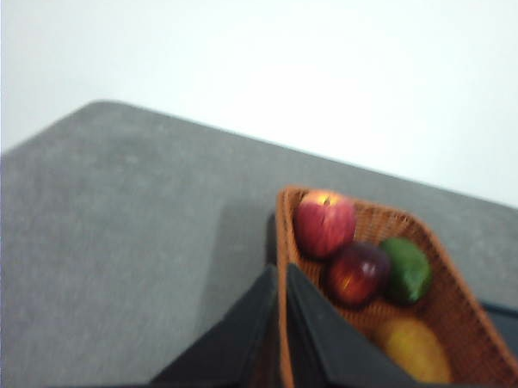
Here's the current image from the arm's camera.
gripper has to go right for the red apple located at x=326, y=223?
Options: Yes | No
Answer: Yes
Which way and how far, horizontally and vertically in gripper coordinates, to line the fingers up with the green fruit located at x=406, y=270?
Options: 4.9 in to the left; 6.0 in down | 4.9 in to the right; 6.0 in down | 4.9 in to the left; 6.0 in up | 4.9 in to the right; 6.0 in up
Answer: 4.9 in to the right; 6.0 in down
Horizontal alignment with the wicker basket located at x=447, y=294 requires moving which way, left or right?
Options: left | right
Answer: right
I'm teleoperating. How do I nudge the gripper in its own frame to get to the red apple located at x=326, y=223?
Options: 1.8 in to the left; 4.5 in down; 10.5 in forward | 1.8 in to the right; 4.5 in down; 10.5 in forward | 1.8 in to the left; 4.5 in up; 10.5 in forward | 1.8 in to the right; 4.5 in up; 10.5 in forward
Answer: 1.8 in to the right; 4.5 in down; 10.5 in forward
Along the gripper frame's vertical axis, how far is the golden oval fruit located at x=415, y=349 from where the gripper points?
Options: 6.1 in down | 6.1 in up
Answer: 6.1 in down
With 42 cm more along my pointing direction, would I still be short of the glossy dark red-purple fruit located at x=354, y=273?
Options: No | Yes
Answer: No
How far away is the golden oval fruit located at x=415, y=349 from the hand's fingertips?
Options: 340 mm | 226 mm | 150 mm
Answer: 226 mm
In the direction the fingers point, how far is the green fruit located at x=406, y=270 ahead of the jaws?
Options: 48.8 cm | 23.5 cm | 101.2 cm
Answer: 23.5 cm
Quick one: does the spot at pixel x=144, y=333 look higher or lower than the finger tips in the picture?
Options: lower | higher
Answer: lower
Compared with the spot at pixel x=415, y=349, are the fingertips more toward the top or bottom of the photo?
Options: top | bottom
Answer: top
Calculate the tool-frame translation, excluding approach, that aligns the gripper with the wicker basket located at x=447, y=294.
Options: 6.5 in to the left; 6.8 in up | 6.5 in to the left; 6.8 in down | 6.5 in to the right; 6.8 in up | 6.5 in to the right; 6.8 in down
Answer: 6.5 in to the right; 6.8 in down
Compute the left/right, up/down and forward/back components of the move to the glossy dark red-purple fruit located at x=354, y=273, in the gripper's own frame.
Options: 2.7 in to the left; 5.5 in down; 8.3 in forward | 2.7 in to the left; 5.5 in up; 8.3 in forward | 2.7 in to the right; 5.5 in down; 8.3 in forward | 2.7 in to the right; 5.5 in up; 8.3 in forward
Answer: 2.7 in to the right; 5.5 in down; 8.3 in forward
